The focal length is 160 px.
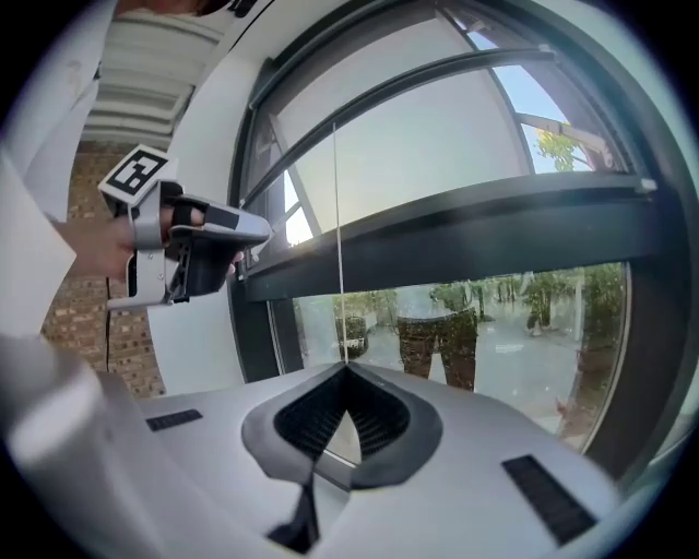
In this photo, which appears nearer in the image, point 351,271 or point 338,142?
point 351,271

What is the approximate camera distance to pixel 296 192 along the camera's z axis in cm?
63.4

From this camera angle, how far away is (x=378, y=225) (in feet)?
0.63

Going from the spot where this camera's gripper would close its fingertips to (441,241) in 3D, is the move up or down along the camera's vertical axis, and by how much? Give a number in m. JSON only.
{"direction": "up", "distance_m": 0.095}

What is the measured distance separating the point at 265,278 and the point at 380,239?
0.31 meters

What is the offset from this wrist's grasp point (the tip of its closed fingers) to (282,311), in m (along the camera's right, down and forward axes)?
(-0.225, 0.056, 0.438)

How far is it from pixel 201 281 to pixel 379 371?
205 mm

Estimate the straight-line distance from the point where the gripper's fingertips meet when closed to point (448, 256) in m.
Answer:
0.15

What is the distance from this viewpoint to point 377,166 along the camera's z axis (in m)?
0.48

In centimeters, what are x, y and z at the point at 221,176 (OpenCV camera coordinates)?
(-46.5, -37.9, 44.9)

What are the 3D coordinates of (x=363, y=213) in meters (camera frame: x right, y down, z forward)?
(0.051, -0.246, 0.579)

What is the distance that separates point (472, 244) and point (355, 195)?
1.679 feet

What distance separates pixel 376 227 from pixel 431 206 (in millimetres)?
68

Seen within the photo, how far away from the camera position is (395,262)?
0.645 ft

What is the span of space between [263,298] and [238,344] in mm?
206

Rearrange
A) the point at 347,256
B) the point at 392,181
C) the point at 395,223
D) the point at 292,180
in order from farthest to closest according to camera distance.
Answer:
the point at 292,180, the point at 392,181, the point at 347,256, the point at 395,223

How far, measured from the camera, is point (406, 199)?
484 mm

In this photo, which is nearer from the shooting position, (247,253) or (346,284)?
(346,284)

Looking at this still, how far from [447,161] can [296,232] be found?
1.907ft

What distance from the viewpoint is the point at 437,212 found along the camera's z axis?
0.15 metres

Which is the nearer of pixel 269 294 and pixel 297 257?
pixel 297 257

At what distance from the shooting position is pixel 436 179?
41.5 cm

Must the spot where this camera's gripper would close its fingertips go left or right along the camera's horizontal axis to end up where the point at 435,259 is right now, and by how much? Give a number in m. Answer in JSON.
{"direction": "right", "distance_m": 0.102}

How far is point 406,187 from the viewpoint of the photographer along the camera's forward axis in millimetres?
469

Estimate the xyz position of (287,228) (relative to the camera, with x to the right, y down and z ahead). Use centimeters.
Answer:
(-23.9, -20.1, 60.4)

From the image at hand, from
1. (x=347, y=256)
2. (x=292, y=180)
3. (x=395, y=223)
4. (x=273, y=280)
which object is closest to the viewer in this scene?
(x=395, y=223)

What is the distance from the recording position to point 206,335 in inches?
15.62
